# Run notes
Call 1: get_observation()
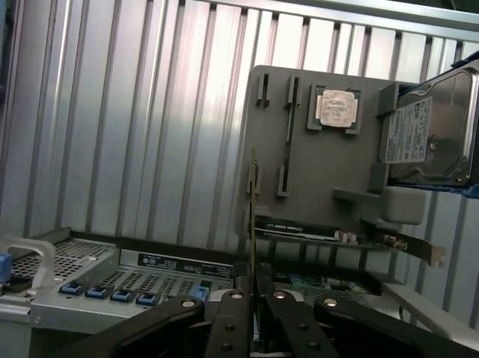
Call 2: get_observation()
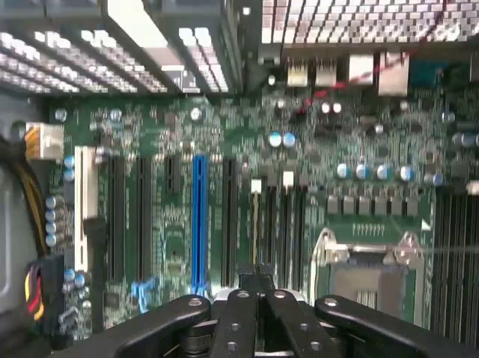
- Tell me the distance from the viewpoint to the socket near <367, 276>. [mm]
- ~202 mm
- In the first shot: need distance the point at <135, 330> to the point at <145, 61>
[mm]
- ~359 mm
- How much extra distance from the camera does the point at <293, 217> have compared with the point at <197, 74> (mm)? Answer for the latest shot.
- ~41 mm
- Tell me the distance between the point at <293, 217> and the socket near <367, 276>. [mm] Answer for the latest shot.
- ~65 mm
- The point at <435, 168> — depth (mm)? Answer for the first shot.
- ~252 mm
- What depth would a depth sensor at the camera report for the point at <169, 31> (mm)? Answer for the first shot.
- ~371 mm
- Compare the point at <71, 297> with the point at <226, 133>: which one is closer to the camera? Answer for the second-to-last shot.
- The point at <71, 297>
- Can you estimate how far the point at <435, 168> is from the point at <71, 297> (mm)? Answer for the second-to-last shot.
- ~317 mm
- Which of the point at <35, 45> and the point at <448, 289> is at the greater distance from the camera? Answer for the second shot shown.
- The point at <448, 289>
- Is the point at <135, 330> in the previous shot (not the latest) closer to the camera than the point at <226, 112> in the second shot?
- Yes
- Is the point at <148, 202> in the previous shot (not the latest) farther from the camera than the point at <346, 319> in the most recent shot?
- Yes
